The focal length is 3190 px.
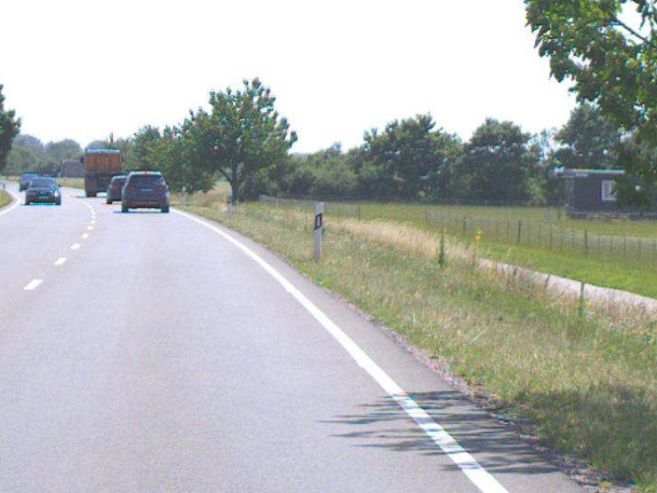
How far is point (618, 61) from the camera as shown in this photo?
2112cm

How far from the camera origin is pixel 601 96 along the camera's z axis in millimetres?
21811

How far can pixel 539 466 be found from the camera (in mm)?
16684

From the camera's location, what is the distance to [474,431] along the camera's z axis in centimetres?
1887

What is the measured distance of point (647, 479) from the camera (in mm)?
16515

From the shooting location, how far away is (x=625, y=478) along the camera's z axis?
16.5 meters

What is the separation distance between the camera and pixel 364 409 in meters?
20.3
